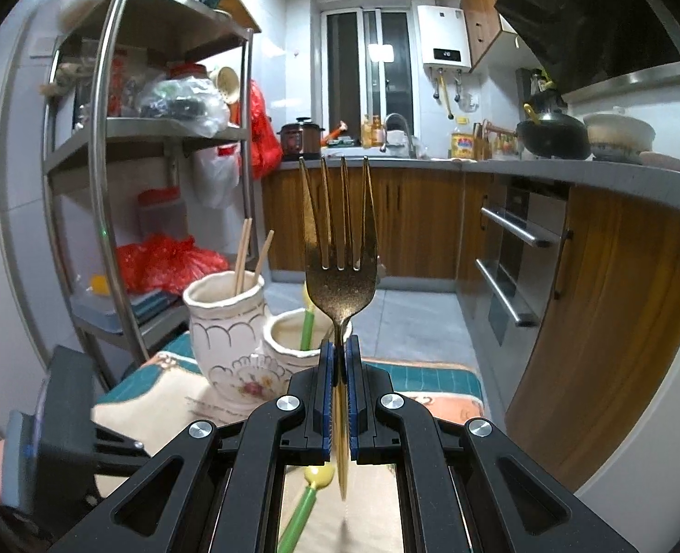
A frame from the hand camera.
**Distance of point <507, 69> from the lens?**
1.27 m.

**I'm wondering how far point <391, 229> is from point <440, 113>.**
Close to 1.03 m.

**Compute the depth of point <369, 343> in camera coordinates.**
Roughly 1.25 m from the viewpoint.

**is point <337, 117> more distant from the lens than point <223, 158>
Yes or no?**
Yes.

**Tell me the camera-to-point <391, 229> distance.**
1.60 m.

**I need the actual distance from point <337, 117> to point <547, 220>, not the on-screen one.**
Around 1.96 m.

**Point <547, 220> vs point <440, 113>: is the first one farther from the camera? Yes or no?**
No.

